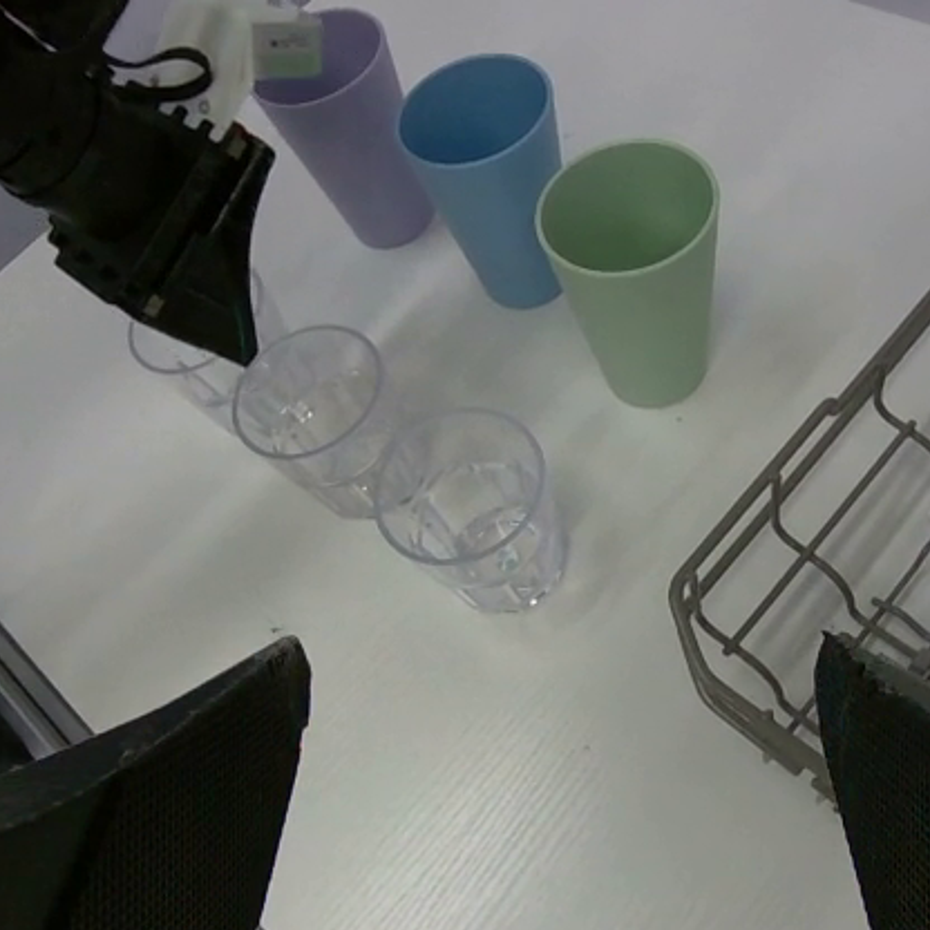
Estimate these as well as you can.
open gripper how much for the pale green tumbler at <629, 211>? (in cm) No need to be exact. 8 centimeters.
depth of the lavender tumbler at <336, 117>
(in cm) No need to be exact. 50 centimeters.
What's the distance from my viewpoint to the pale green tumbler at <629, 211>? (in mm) 454 millimeters.
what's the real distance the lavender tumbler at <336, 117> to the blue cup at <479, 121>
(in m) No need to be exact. 0.08 meters.
